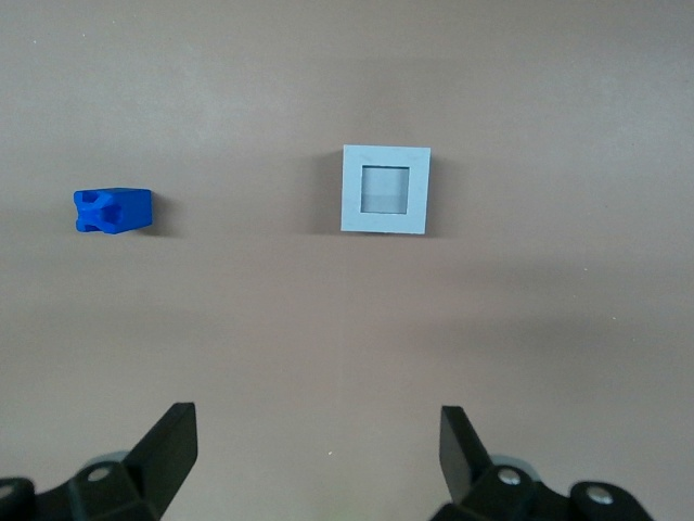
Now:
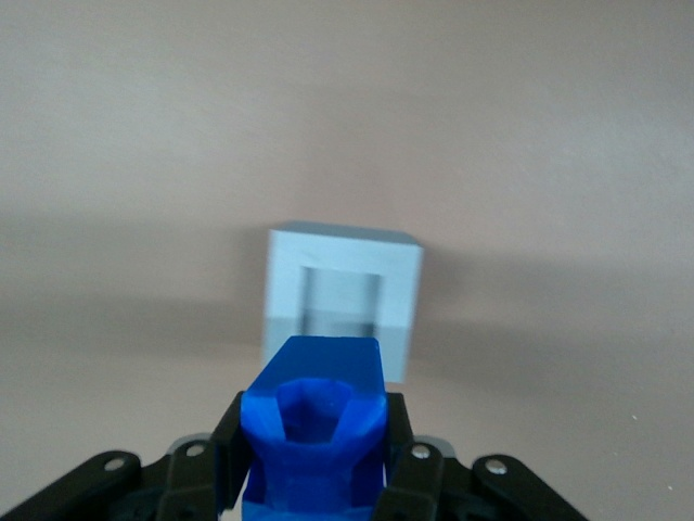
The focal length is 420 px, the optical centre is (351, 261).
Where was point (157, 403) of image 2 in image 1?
[265, 278]
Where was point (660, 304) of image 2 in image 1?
[597, 188]
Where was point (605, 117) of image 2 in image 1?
[549, 64]
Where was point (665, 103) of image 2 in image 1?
[588, 51]
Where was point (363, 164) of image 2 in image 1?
[392, 108]
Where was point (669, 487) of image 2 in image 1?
[613, 318]
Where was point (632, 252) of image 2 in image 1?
[575, 154]
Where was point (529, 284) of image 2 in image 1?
[507, 181]
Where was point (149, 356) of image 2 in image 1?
[259, 246]
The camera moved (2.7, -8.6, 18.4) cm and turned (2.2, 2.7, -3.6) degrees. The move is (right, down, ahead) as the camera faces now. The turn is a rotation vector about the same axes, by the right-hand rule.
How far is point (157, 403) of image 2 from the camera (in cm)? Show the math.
In image 1: (265, 278)
Lens distortion: small
Without the rotation = (265, 278) rotated by (-2.2, -2.7, 3.6) degrees = (243, 288)
Parallax in y = 288 − 403 = -115 px
Pixels from centre = 288 − 261 = 27 px
Depth = (focal length × move down − pixels from centre × move ahead) / parallax = (420 × (-8.6) − 27 × 18.4) / (-115) = (-3612 − 496.8) / (-115) = -4108.8 / (-115) = 35.7 cm
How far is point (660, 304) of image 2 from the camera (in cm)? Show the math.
In image 1: (597, 188)
Lens distortion: small
Without the rotation = (597, 188) rotated by (-2.2, -2.7, 3.6) degrees = (573, 221)
Parallax in x = 573 − 660 = -87 px
Pixels from centre = 573 − 351 = 222 px
Depth = (focal length × move right − pixels from centre × move ahead) / parallax = (420 × 2.7 − 222 × 18.4) / (-87) = (1134 − 4084.8) / (-87) = -2950.8 / (-87) = 33.9 cm
